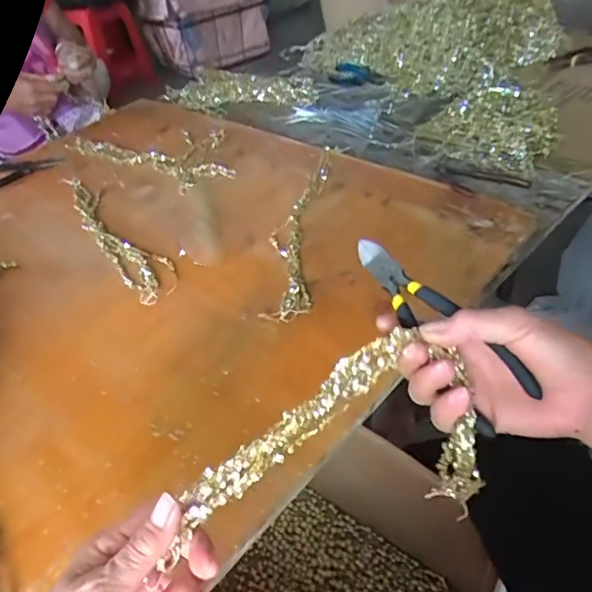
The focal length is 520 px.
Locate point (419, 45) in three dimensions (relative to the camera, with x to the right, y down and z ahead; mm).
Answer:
(227, -461, 954)

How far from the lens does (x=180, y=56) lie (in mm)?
2654

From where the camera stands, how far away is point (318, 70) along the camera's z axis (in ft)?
3.716

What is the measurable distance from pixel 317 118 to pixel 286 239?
0.376 metres

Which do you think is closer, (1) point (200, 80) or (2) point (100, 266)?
(2) point (100, 266)

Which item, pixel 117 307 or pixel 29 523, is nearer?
pixel 29 523

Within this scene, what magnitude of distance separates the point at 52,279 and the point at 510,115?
2.310 ft

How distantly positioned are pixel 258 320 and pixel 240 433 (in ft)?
0.464

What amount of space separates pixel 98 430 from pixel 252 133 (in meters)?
0.599

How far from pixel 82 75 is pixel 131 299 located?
0.621 meters

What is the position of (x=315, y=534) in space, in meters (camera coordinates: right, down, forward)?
(0.037, 0.449, 0.974)

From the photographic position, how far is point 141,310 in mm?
609

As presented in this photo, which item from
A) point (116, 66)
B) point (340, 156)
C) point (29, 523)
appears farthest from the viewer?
point (116, 66)

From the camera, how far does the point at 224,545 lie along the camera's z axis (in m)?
0.394

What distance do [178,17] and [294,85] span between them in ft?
5.709

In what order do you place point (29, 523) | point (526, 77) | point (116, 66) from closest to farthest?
point (29, 523) < point (526, 77) < point (116, 66)

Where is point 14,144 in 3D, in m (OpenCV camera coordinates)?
(-0.562, -0.304, 1.035)

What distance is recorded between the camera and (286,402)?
49.2cm

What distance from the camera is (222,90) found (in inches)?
43.23

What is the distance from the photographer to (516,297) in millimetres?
1375

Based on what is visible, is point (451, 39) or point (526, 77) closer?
point (451, 39)

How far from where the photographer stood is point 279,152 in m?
0.854

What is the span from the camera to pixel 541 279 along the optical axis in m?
1.315
